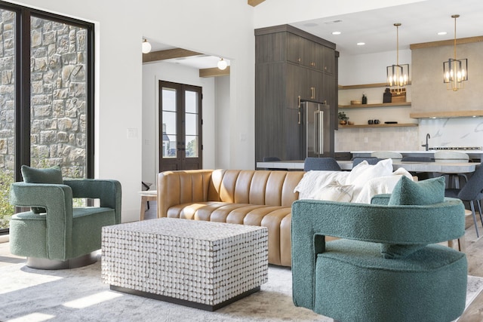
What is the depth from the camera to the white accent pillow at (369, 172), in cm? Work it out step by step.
Edge pixels: (345, 180), (392, 162)
Real size parallel to the image plane ≈ 38.2 cm
Apparent size = √((392 - 345)² + (180 - 162)²) = 50 px
Focal length ≈ 500 px
Distance from the camera = focal length × real size / apparent size = 500 × 38.2 / 50 = 382.0 cm
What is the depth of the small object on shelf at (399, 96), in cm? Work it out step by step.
Edge pixels: (391, 95), (406, 95)
Real size parallel to the image plane ≈ 29.4 cm
Apparent size = 406 - 391 = 15 px
Distance from the camera = focal length × real size / apparent size = 500 × 29.4 / 15 = 980.0 cm
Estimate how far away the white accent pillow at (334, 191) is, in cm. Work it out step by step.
Edge pixels: (317, 192), (352, 195)
Real size parallel to the image plane ≈ 26.2 cm
Apparent size = √((352 - 317)² + (195 - 192)²) = 35 px
Distance from the camera = focal length × real size / apparent size = 500 × 26.2 / 35 = 374.3 cm
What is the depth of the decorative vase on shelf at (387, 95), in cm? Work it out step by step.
Edge pixels: (387, 87), (387, 103)
Real size parallel to the image plane ≈ 31.9 cm
Apparent size = 103 - 87 = 16 px
Distance from the camera = focal length × real size / apparent size = 500 × 31.9 / 16 = 996.9 cm
